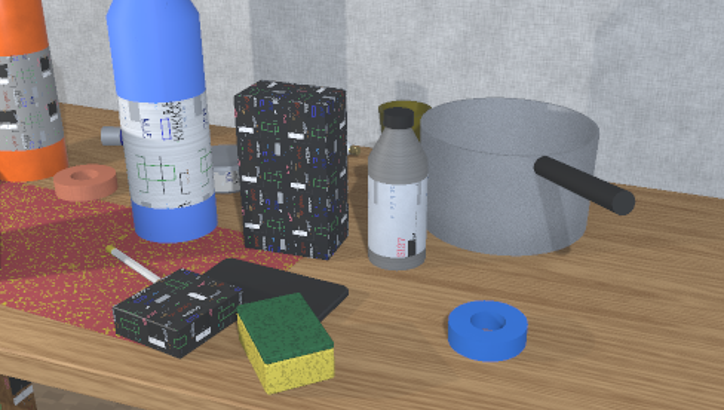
Question: What distance separates the sponge located at x=285, y=342 from the box located at x=293, y=167? No need to be exact.
Answer: 22 centimeters.

Question: Report the point-to-point distance between pixel x=264, y=158 and the bottle located at x=8, y=54. No need to be exact.
Answer: 37 centimeters.

Question: Can you estimate how far pixel x=123, y=180 is from pixel x=712, y=156? No need to be exact.
Answer: 81 centimeters.

Question: Now determine: the bottle located at x=8, y=54 or the box located at x=293, y=167, which is farther from the camera?
Answer: The bottle.

